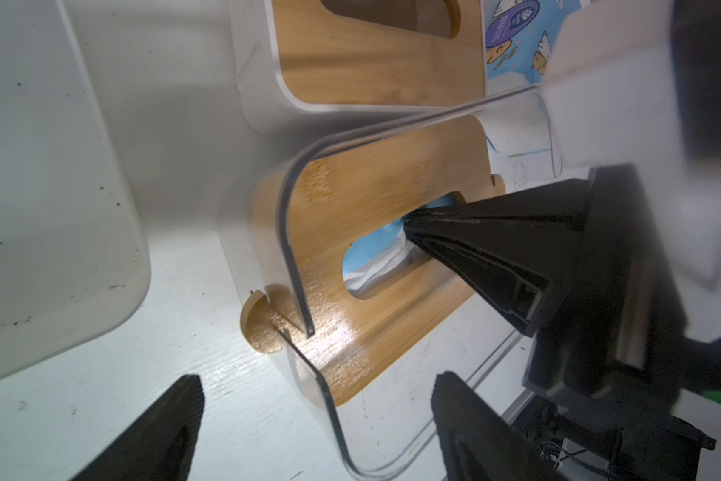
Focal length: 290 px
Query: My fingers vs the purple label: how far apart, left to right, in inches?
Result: 7.4 inches right
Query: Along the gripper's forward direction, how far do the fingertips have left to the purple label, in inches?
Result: roughly 10.3 inches
